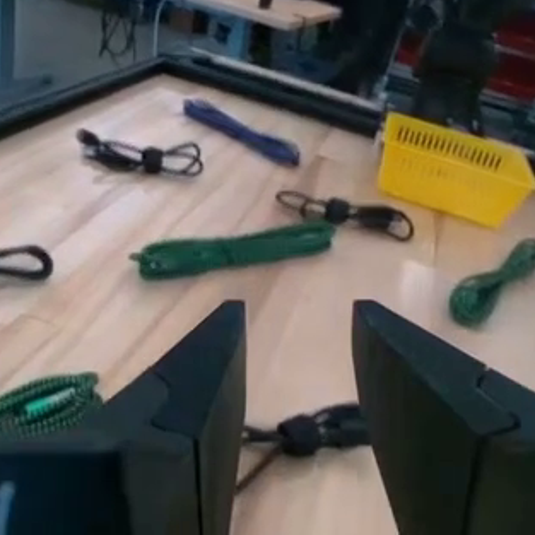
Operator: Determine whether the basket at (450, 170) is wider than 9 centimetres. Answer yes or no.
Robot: Yes.
